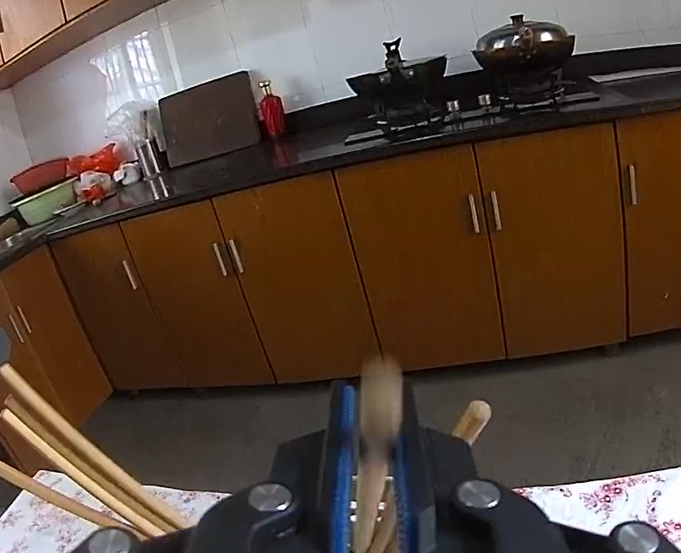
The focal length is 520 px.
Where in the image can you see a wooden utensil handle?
(378, 445)

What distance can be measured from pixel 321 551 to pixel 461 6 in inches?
71.31

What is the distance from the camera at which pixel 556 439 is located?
119.2cm

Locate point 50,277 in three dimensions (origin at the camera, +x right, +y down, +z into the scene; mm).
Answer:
(-1056, 6, 1678)

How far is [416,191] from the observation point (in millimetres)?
1308

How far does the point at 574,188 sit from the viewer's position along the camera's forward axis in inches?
47.42

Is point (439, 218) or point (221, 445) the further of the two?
point (221, 445)

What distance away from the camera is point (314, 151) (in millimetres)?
1432

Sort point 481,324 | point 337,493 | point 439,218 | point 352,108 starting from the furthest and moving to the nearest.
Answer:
point 352,108, point 481,324, point 439,218, point 337,493

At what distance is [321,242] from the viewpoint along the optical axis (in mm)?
1427

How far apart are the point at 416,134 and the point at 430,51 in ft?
1.83

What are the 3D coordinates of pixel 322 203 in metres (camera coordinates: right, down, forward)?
(-0.048, -0.193, 1.377)

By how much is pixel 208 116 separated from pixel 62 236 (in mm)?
701

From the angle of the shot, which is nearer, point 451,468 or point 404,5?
point 451,468

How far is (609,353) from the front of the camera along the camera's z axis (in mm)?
1412

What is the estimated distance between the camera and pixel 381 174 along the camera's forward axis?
1308 millimetres

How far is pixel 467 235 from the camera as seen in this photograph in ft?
4.35

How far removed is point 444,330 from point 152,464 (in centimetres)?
102.2
